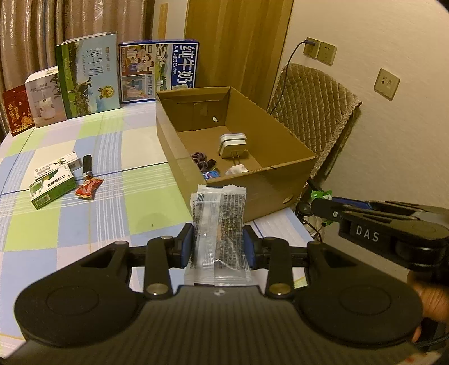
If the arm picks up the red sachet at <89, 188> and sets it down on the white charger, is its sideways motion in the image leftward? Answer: no
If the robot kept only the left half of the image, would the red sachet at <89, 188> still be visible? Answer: yes
